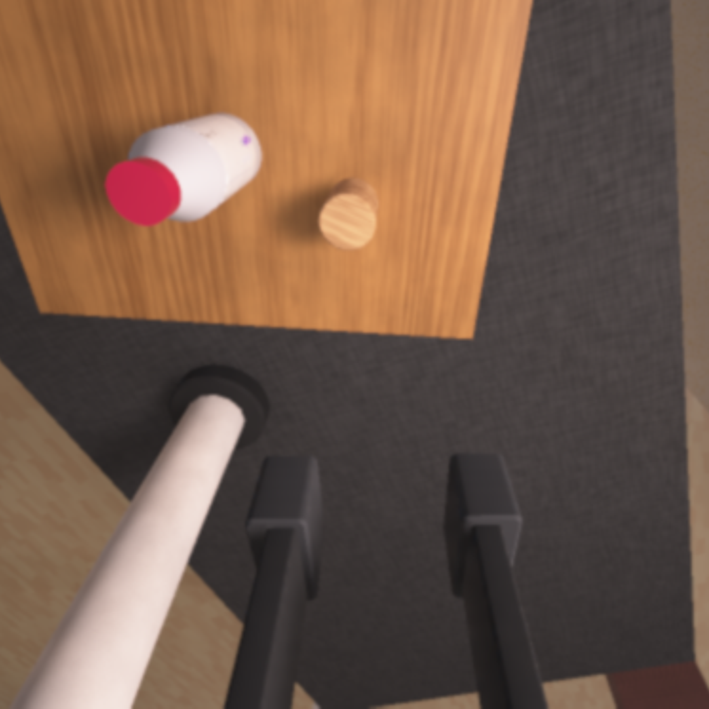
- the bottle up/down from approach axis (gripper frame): 2.5 centimeters up
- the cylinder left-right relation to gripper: left
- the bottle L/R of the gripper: left
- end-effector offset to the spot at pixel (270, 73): 7.3 centimeters left; 6.5 centimeters up; 29.8 centimeters forward
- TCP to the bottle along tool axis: 18.7 centimeters
